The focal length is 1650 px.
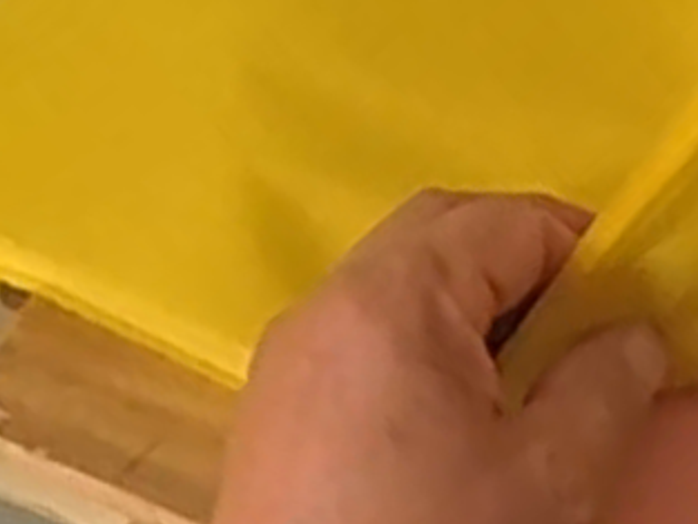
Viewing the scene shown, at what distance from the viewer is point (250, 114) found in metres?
0.384

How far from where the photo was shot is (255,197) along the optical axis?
37.5 centimetres

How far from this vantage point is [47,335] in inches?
15.23

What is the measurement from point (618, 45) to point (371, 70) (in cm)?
5.9

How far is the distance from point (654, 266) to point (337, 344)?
6.8cm

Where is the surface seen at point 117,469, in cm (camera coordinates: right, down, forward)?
(-4.9, 4.4, 37.0)

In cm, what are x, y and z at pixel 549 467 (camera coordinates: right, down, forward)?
(3.5, 3.6, 28.7)

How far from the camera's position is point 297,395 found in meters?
0.292

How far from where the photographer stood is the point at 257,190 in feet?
1.234

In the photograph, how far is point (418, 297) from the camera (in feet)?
0.963

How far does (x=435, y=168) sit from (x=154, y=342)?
7.3cm

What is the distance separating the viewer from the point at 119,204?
378 millimetres

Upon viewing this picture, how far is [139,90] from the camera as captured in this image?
387 millimetres

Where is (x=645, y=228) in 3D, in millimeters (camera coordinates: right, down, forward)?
(57, -6, 315)

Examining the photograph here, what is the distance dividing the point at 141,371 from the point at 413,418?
0.377 feet

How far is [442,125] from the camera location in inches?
14.97
